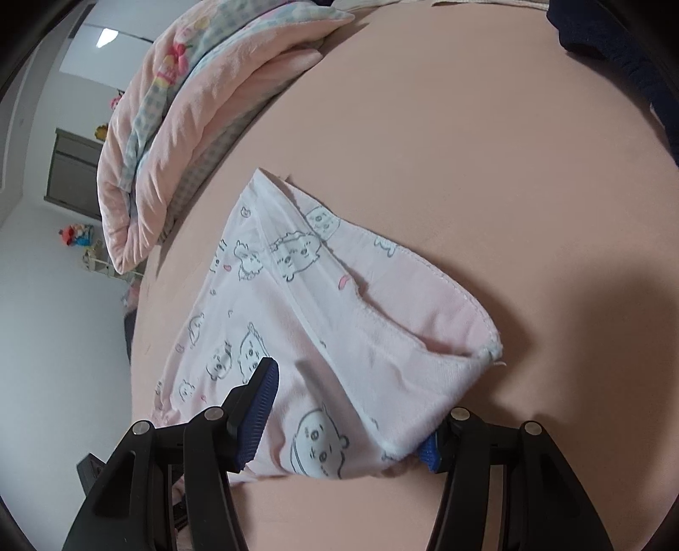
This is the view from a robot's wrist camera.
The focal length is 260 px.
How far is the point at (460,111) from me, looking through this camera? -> approximately 12.8 centimeters
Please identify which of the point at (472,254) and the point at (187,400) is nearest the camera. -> the point at (472,254)
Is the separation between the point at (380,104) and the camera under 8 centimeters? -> nope
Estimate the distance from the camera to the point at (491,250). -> approximately 10.3 centimeters
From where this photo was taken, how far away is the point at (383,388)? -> approximately 10.1 centimeters
